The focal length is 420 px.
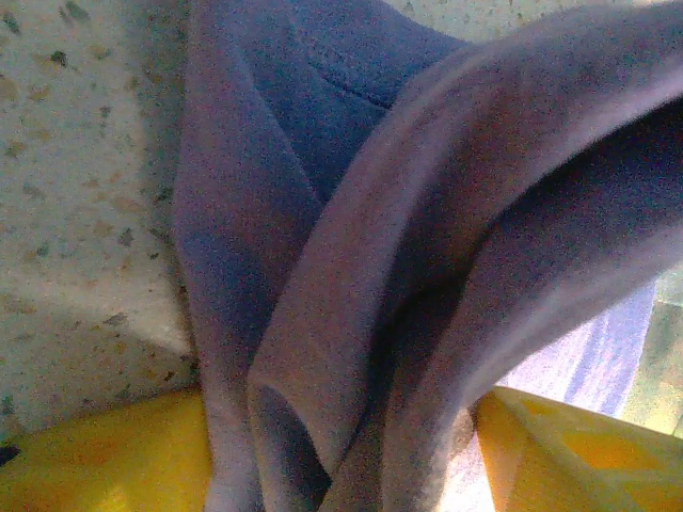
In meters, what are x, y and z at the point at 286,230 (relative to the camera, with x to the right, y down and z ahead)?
(-0.010, -0.004, 0.075)

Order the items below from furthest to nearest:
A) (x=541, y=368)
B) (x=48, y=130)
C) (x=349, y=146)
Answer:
(x=541, y=368) > (x=349, y=146) > (x=48, y=130)

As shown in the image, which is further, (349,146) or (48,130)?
(349,146)

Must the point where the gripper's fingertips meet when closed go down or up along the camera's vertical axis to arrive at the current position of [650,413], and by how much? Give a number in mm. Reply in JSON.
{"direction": "down", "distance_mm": 110}

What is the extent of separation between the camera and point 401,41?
9.0 centimetres

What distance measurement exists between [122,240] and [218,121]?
2.7cm

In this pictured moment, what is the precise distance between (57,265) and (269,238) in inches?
1.37

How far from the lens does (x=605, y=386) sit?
0.167m

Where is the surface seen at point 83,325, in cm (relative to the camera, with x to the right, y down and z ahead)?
(-4.5, 1.2, 7.2)

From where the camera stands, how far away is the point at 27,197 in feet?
0.206

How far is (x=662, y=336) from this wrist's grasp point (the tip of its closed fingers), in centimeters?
34.3

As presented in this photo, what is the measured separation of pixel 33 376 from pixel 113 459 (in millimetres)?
23

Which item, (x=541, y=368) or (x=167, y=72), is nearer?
(x=167, y=72)

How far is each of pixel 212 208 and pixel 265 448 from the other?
46mm

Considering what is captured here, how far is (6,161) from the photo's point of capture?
0.060m

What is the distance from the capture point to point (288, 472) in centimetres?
8.0

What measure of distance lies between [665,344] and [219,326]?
39.1 centimetres

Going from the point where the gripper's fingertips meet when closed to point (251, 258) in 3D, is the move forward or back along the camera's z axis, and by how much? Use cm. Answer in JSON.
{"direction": "back", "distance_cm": 1.7}

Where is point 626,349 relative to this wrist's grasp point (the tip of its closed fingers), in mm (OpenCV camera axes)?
(118, 5, 78)

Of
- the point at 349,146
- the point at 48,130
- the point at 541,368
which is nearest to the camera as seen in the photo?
the point at 48,130

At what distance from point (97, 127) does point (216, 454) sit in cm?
6.6

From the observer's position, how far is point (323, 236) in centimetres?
6.7

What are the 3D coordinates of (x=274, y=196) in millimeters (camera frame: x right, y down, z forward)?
(-12, -10, 73)

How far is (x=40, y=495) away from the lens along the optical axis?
57 millimetres

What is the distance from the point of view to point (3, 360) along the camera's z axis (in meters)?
0.067

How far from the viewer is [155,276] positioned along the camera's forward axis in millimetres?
78
